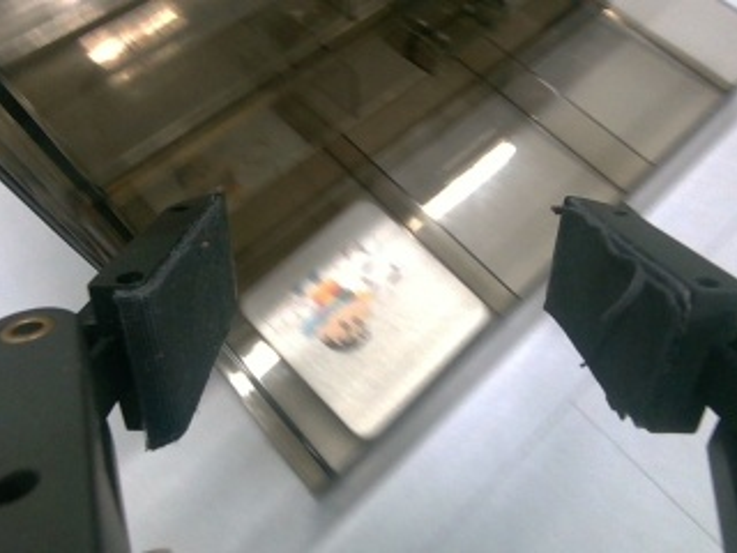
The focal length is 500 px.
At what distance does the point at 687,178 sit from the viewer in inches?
7.32

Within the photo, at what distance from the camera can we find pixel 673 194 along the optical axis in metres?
0.183

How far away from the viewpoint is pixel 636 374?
0.078m

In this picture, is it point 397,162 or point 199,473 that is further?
point 397,162

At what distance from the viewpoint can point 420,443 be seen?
0.482ft

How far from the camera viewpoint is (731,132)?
196 mm

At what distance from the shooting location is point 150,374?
2.83 inches

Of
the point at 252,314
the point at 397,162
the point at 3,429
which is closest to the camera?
the point at 3,429

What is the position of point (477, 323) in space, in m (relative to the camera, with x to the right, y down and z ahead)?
(0.035, 0.015, 0.162)

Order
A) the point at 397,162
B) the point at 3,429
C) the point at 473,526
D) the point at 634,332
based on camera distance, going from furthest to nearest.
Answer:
the point at 397,162 > the point at 473,526 > the point at 634,332 > the point at 3,429

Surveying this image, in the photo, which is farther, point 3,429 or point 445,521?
point 445,521

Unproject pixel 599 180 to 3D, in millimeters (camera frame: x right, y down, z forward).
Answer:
(86, -36, 187)

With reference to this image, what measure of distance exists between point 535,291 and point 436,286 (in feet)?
0.109

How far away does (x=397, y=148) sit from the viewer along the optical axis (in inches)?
7.46

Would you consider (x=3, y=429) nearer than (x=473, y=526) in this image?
Yes

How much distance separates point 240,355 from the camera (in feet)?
0.511

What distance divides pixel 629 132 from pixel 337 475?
167mm

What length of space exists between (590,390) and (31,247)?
192mm

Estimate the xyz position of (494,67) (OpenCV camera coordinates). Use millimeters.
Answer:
(52, -87, 208)

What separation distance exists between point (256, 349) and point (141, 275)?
0.089 metres

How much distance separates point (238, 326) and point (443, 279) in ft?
0.226

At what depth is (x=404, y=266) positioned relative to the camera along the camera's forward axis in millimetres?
169

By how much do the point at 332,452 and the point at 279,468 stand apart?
16 mm
